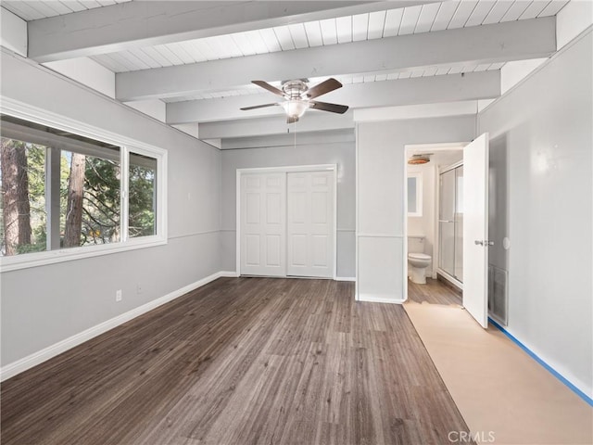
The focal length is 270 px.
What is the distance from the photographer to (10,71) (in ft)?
6.61

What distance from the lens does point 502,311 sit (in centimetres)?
287

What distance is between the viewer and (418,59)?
7.29 ft

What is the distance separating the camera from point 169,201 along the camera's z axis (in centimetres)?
376

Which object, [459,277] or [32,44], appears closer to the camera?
[32,44]

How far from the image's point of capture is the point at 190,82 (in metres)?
2.70

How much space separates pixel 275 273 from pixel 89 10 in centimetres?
425

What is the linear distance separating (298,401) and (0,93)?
3.02m

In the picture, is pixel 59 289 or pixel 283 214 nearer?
pixel 59 289

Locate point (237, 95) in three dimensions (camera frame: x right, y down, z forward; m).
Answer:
(-0.74, -1.60, 3.39)

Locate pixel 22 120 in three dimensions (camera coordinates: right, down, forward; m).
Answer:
(-2.19, -0.81, 2.15)

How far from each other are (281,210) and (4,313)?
3.79 meters

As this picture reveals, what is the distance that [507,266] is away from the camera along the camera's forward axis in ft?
9.09

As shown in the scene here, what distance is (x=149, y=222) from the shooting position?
3.54 metres

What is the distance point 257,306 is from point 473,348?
241 centimetres

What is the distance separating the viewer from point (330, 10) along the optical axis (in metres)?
1.60

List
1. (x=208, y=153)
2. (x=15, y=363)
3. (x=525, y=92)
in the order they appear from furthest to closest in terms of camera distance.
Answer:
(x=208, y=153) > (x=525, y=92) > (x=15, y=363)

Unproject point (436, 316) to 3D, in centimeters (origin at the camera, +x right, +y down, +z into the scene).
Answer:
(166, 111, 319)

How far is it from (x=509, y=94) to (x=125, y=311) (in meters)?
4.69

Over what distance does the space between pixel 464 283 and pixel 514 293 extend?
75 centimetres

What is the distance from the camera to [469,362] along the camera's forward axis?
223cm

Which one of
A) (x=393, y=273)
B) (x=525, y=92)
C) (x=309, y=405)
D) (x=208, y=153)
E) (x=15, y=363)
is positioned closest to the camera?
(x=309, y=405)

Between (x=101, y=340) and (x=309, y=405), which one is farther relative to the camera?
(x=101, y=340)
